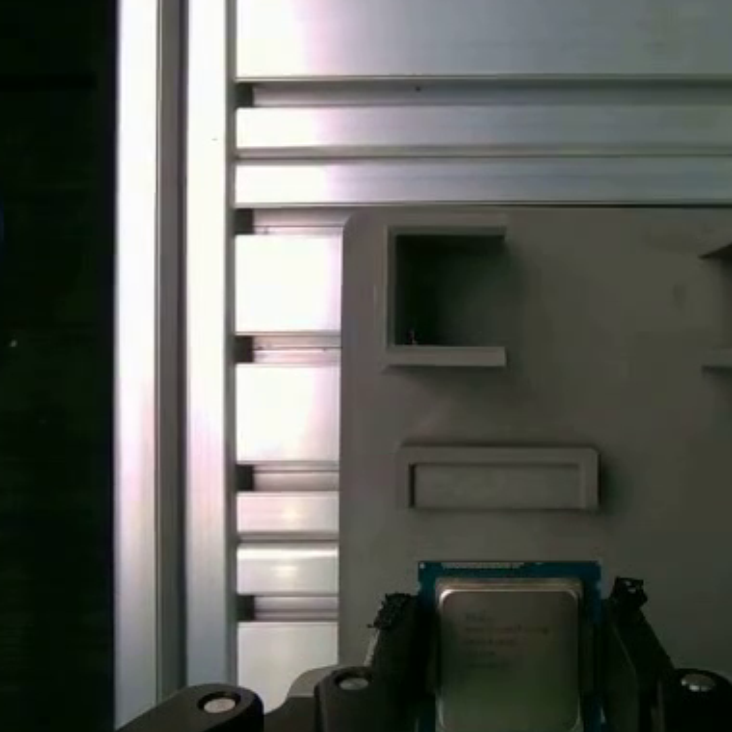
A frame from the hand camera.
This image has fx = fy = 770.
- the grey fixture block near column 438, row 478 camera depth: 221 mm
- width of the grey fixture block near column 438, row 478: 18 mm
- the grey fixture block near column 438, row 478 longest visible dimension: 57 mm
